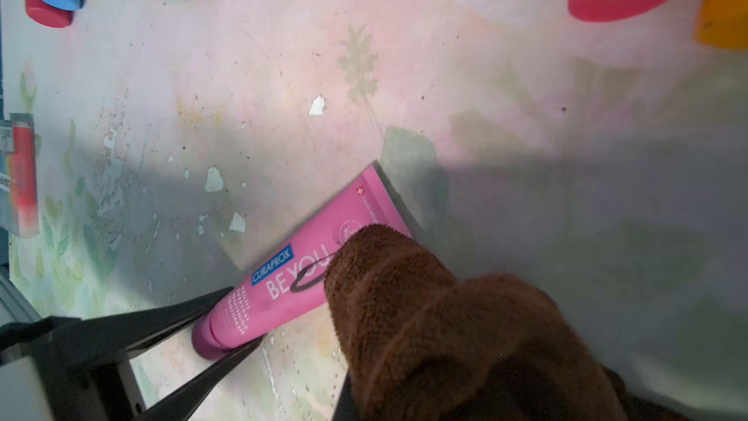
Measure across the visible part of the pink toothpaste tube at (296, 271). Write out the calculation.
Physical span ≈ 3.7 cm
Endpoints: (278, 250), (324, 302)
Apparent span = √((324 − 278)² + (302 − 250)²) = 69 px
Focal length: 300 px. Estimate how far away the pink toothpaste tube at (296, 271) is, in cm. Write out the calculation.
Depth = focal length × physical span / apparent span = 300 × 3.7 / 69 = 16.1 cm
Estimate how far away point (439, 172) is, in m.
0.14
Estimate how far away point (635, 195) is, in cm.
10.4
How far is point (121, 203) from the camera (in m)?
0.28
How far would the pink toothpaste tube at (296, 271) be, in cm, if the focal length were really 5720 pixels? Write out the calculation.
Depth = focal length × physical span / apparent span = 5720 × 3.7 / 69 = 306.7 cm
